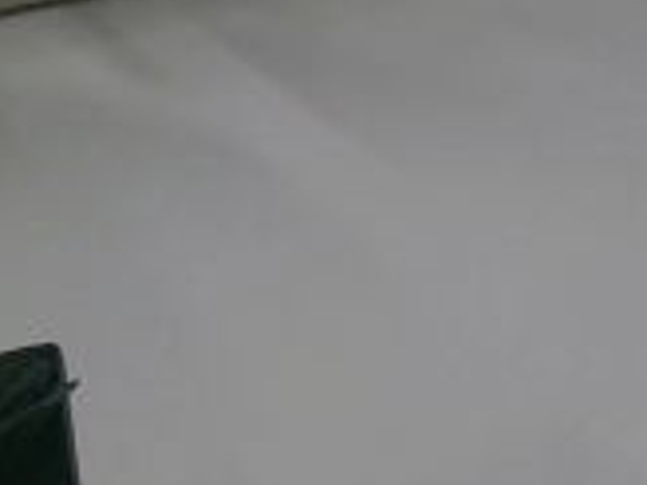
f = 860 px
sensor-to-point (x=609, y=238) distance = 8.9 inches
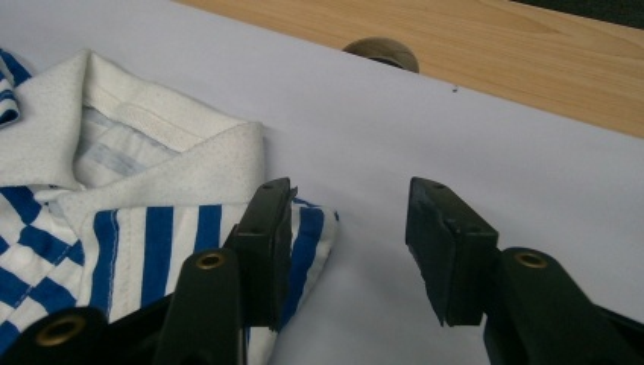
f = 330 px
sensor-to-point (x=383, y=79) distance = 6.7 inches
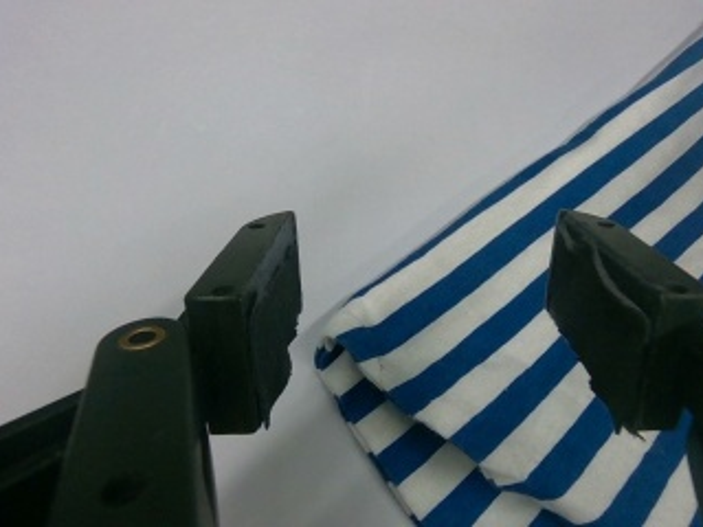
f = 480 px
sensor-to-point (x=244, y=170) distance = 6.7 inches
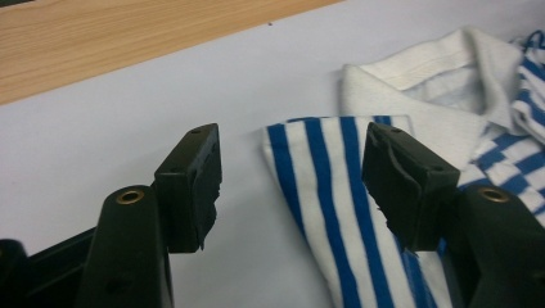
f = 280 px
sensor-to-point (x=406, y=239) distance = 3.2 inches
